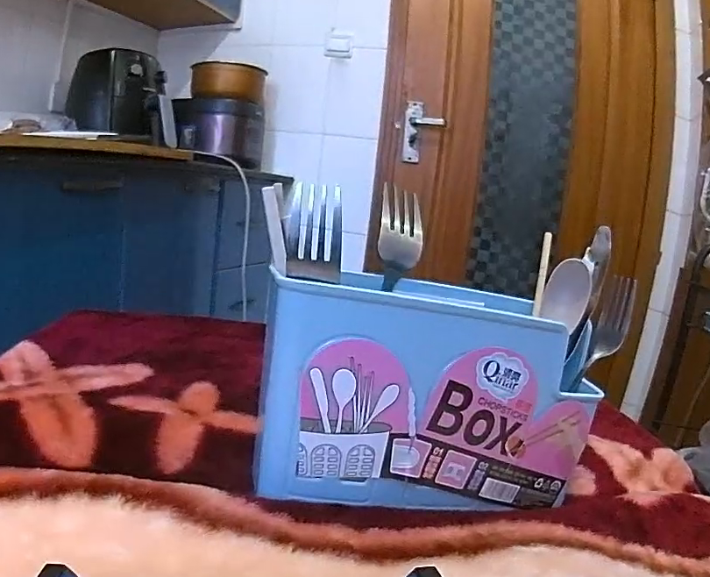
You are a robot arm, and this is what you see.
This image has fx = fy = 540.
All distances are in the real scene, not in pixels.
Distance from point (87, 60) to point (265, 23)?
Roughly 66.7 cm

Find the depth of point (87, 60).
Roughly 113.9 cm

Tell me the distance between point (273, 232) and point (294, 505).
Roughly 13.5 cm

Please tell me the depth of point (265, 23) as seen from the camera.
Roughly 162.0 cm

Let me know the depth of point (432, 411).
Roughly 25.1 cm

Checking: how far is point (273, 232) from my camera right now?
Roughly 27.3 cm

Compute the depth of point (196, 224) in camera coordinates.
Roughly 121.4 cm

